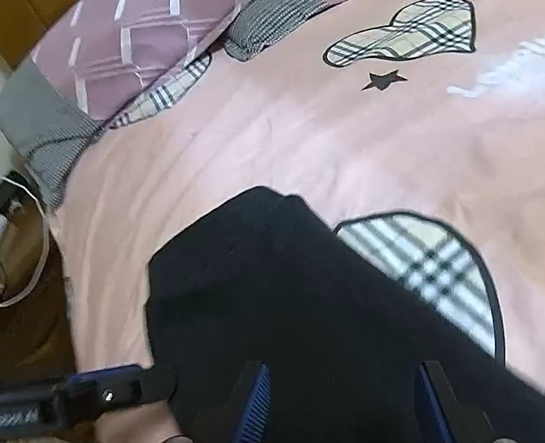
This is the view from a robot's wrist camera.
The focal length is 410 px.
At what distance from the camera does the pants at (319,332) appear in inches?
7.5 inches
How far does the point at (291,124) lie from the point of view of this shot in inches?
14.9 inches
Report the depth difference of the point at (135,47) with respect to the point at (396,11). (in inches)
4.9 inches
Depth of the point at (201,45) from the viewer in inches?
24.7 inches
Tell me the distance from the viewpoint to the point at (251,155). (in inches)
14.6 inches
